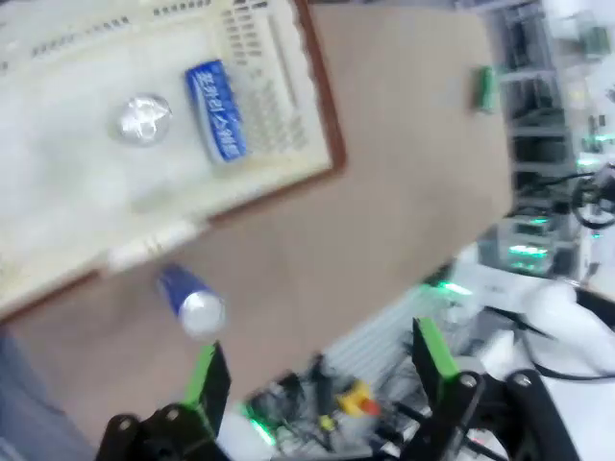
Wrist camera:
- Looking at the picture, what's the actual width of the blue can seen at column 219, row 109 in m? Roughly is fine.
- Approximately 0.05 m.
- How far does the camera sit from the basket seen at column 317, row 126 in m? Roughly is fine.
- Approximately 0.32 m.
